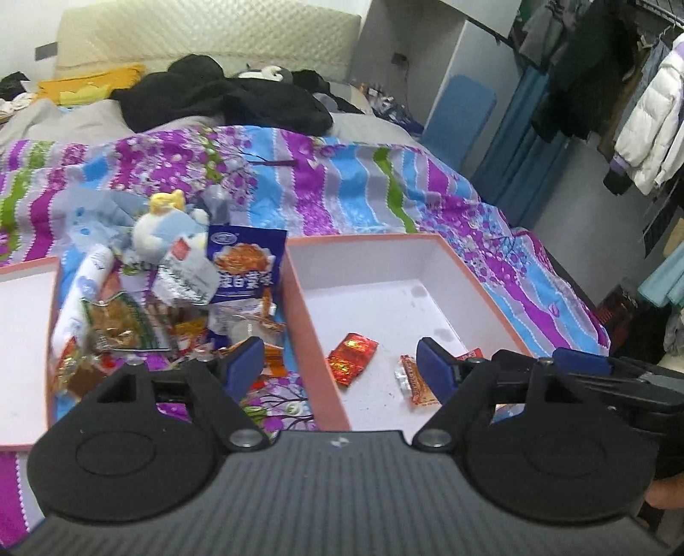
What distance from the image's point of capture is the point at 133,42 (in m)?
1.112

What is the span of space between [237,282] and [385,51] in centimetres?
206.0

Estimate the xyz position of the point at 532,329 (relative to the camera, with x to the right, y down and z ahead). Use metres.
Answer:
(0.439, 0.141, 0.630)

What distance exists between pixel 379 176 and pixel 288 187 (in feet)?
0.823

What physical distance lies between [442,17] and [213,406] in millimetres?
2239

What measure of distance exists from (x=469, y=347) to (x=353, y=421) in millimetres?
264

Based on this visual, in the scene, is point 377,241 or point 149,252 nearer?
point 149,252

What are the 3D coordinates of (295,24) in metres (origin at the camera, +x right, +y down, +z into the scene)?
(-0.269, -1.419, 1.449)

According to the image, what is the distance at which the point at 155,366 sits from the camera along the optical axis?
1.270ft

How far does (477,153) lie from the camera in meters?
2.225

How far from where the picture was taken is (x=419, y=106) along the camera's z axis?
74.36 inches

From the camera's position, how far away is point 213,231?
0.409 metres

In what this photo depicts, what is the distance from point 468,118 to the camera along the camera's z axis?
1.587m

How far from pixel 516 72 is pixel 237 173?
221.8 cm

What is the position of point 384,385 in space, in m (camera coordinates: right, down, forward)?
(0.066, 0.180, 0.466)

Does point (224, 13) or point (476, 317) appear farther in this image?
point (224, 13)

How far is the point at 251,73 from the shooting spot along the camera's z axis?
1275 mm

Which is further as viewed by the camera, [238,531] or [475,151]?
[475,151]

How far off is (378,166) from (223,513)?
0.868m

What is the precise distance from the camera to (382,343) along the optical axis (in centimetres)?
52.7

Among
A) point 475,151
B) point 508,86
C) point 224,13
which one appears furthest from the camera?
point 475,151

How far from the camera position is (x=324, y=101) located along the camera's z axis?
1.251m

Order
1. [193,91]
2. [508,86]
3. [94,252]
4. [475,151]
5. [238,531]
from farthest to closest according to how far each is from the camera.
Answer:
[475,151], [508,86], [193,91], [94,252], [238,531]
